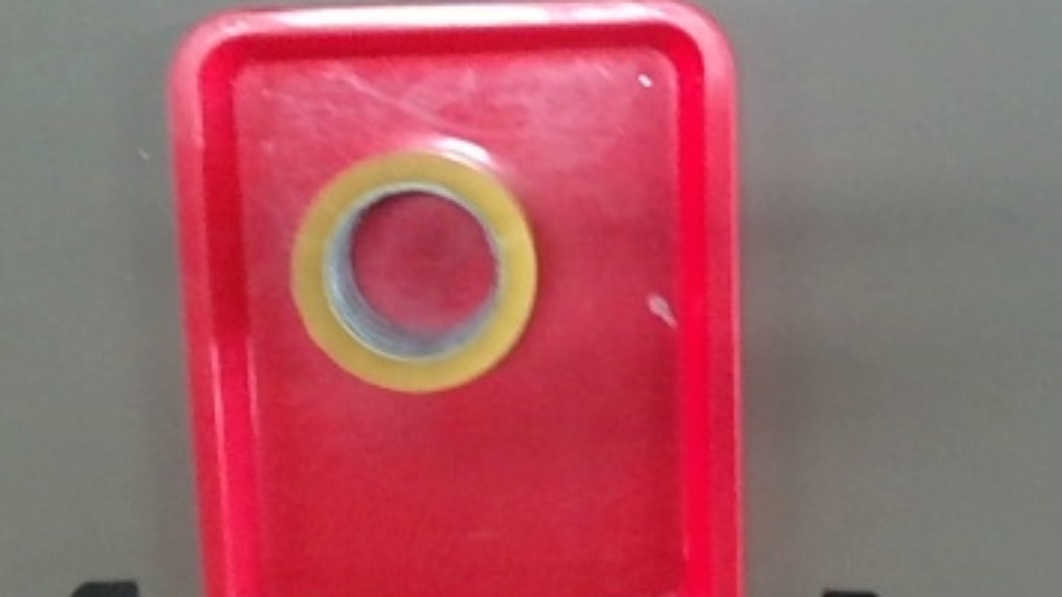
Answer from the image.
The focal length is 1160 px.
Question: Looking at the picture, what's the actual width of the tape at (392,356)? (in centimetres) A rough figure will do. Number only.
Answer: 11

